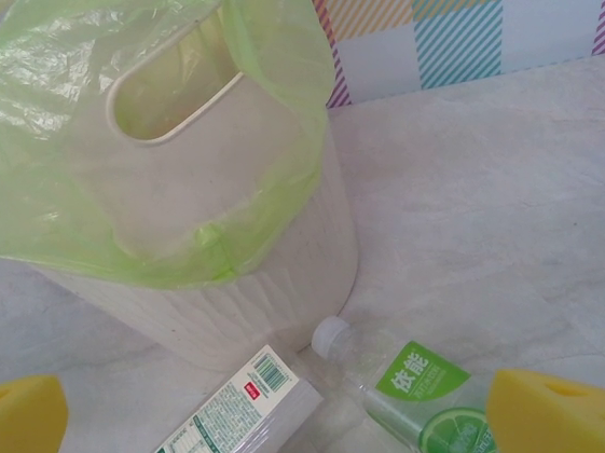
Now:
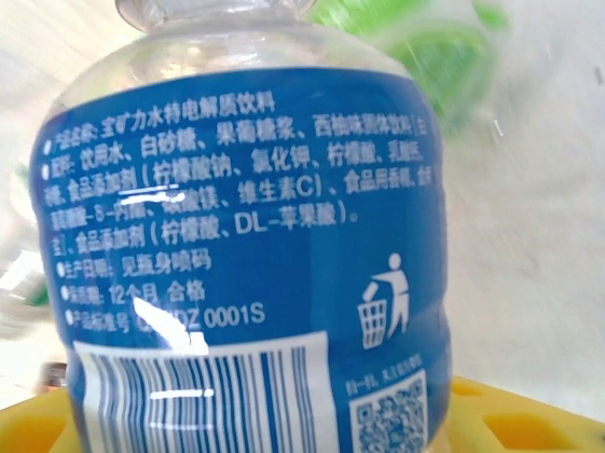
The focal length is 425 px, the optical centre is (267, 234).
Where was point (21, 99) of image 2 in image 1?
[141, 355]
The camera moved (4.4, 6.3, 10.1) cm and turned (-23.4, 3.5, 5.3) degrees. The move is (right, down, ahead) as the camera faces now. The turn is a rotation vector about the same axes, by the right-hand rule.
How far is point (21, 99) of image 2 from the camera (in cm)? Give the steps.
Match in image 1: (141, 355)
Lens distortion: small
Without the rotation = (141, 355) rotated by (23.4, -3.5, -5.3) degrees = (121, 191)
Parallax in x = 121 - 21 = 100 px
Pixels from centre = 121 - 267 = -146 px
Depth = (focal length * move right - pixels from centre * move ahead) / parallax = (425 * 4.4 - (-146) * 10.1) / 100 = (1870 - (-1474.6)) / 100 = 3344.6 / 100 = 33.4 cm
